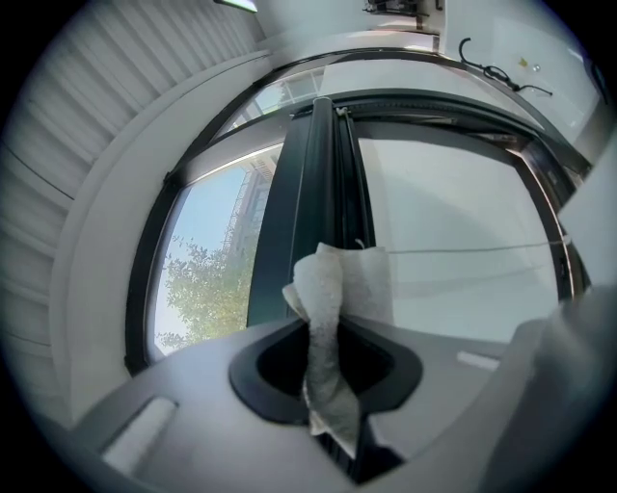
**Tell me the distance from the viewpoint to pixel (310, 194). Answer in millimeters.**
170 mm

**Give a pixel on a frame bar, and its distance along the optical axis in millimeters.**
(311, 183), 177 mm

**Which one is more distant from the lens: pixel (321, 365) or pixel (412, 228)?**
pixel (412, 228)

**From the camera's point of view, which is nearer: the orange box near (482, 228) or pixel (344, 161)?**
orange box not found

